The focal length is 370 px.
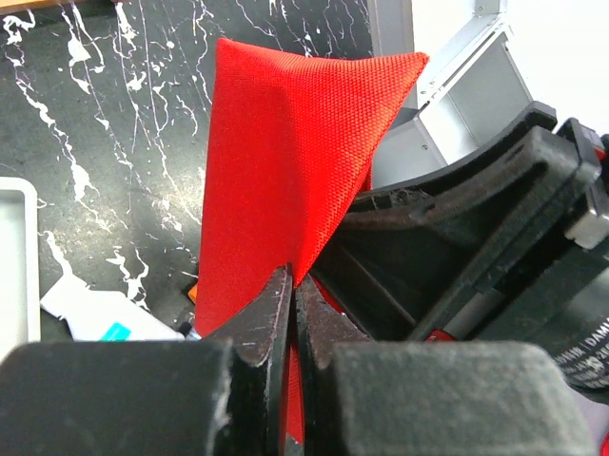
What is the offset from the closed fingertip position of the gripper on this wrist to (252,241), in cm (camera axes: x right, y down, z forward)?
(-1.8, -1.4, 1.3)

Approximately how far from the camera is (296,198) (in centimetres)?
13.2

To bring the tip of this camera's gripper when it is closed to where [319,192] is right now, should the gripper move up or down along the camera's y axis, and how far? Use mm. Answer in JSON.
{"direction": "up", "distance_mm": 32}

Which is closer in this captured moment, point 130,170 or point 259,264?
point 259,264

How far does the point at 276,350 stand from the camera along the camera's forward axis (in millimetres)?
75

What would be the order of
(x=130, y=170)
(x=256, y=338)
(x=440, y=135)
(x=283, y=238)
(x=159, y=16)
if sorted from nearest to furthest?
(x=256, y=338) < (x=283, y=238) < (x=130, y=170) < (x=159, y=16) < (x=440, y=135)

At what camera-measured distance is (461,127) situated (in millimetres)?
574

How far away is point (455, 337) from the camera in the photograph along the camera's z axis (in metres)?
0.140

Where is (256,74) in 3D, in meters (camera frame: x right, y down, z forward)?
(-0.017, -0.064, 0.152)

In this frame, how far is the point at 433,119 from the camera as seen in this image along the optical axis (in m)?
0.540

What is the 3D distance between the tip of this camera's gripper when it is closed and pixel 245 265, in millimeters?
28

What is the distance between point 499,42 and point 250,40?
320mm

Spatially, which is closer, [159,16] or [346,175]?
[346,175]

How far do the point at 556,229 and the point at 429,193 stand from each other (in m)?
0.056

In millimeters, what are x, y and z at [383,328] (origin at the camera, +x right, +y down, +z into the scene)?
(36, 41, 156)

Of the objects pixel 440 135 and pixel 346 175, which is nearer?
pixel 346 175

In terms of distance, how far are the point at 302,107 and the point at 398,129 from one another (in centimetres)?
26.4

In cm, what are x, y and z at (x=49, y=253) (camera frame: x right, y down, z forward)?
(-18.5, 1.7, 27.6)

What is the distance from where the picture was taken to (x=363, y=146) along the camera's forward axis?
0.388ft

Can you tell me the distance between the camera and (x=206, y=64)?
1.197ft

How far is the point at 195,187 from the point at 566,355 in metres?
0.298

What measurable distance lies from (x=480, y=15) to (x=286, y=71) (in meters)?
0.460

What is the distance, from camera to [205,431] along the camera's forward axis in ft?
0.101

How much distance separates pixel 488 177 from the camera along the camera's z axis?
113mm

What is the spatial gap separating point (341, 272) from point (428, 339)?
0.148 feet

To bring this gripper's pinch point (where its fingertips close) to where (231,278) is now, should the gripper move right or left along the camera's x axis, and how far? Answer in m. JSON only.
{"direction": "left", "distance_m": 0.029}

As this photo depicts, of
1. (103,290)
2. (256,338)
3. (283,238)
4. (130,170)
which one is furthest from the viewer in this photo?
(130,170)
